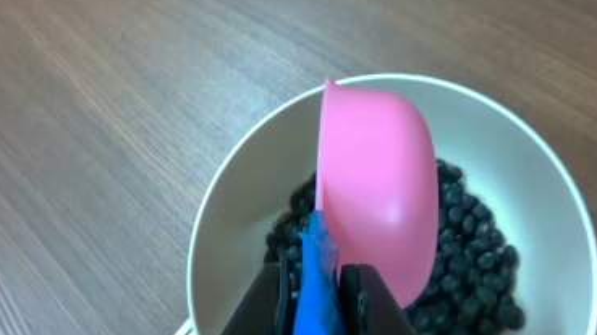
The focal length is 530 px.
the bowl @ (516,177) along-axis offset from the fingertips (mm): 137
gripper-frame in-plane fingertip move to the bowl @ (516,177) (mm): right by 90 and down by 65
